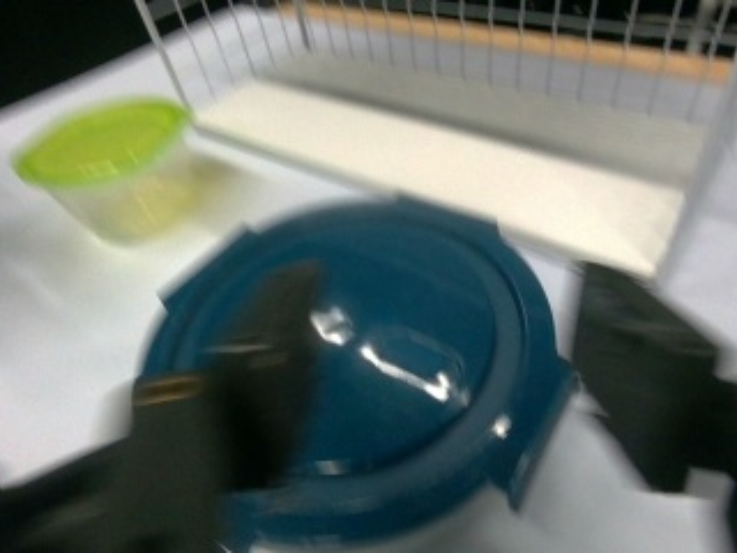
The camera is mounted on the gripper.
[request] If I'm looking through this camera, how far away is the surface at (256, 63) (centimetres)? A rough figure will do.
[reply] 54 cm
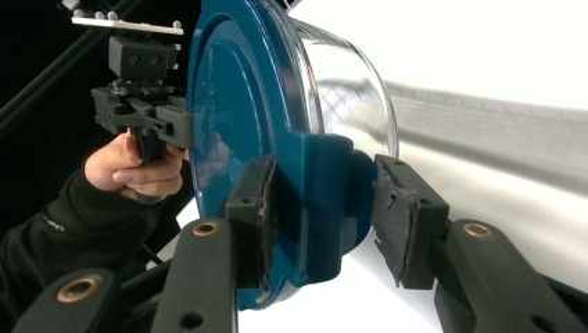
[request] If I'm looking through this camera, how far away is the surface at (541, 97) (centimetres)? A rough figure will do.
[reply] 33 cm
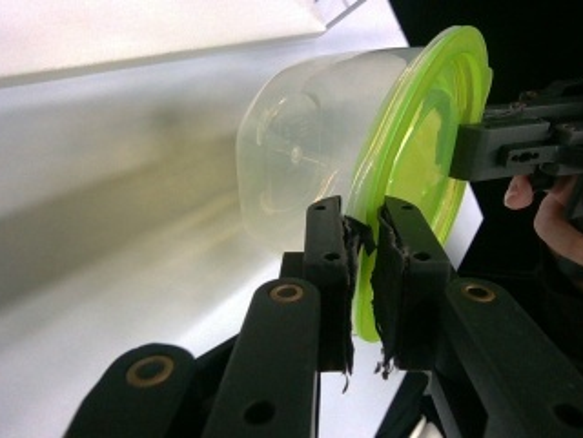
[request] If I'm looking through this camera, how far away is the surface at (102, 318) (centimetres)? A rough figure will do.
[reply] 16 cm
